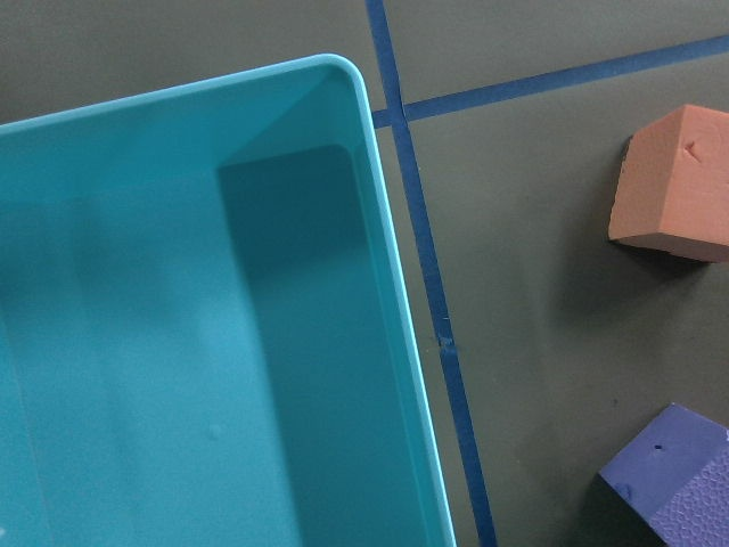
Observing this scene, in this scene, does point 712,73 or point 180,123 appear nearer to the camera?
point 180,123

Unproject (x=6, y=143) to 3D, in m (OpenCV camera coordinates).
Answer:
(-0.145, -0.054, 0.212)

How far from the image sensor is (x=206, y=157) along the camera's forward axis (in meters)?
0.29

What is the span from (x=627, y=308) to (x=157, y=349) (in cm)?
27.4

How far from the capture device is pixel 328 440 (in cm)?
31.0

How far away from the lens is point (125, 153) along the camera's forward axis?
0.840 ft

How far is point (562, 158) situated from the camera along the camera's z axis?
0.30 metres

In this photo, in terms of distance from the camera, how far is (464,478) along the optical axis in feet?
1.01

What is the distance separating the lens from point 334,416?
310 millimetres

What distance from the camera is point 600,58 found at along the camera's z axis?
0.30 metres

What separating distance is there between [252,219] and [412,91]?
0.389ft

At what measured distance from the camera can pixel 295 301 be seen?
30.8cm

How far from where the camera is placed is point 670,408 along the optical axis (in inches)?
11.90

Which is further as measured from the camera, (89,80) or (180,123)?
(89,80)

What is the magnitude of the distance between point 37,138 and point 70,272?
117 mm

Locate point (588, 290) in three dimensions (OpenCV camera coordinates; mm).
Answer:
(129, 8, 306)

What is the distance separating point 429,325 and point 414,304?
0.050 feet

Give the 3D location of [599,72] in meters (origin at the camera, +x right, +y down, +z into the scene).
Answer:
(0.134, -0.117, 0.303)

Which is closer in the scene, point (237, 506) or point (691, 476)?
point (691, 476)

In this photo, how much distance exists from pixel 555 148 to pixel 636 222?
0.209 feet

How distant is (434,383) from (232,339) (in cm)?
12.0
